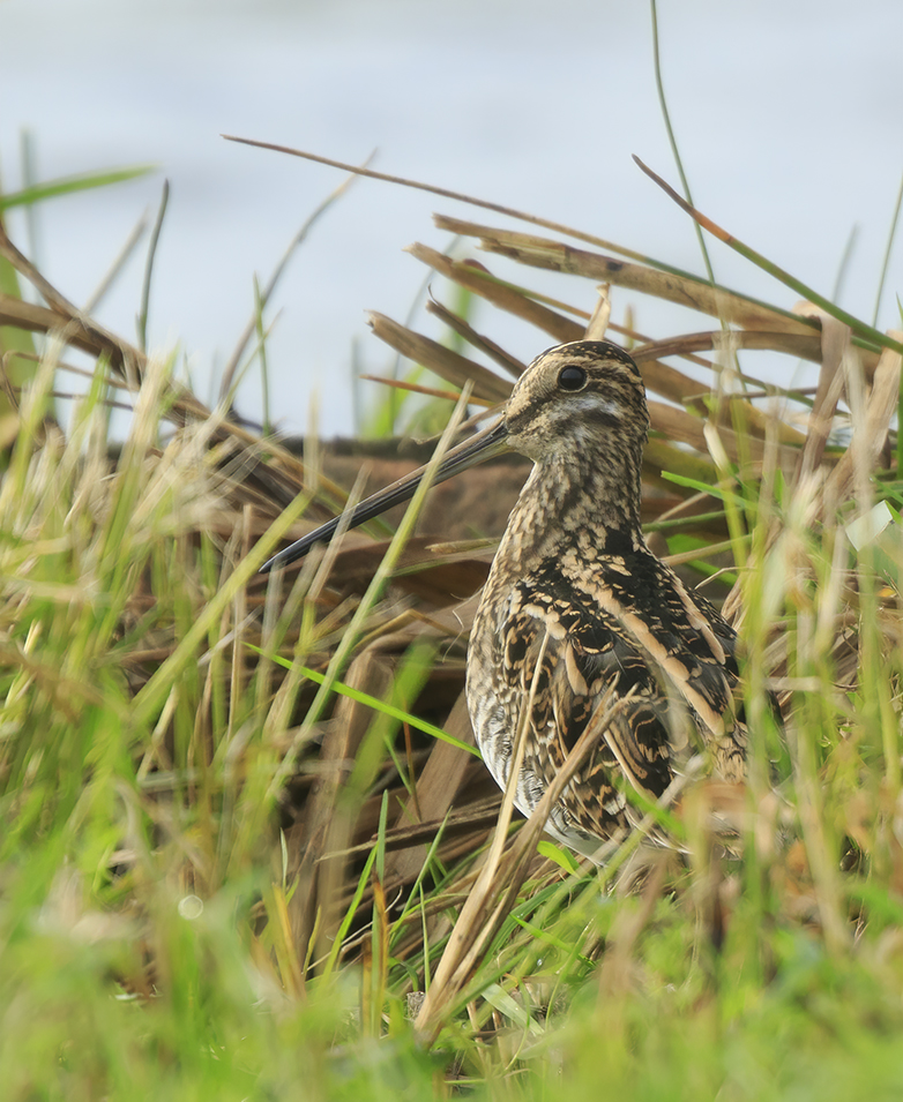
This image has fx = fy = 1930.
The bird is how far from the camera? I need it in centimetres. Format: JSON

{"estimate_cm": 46}

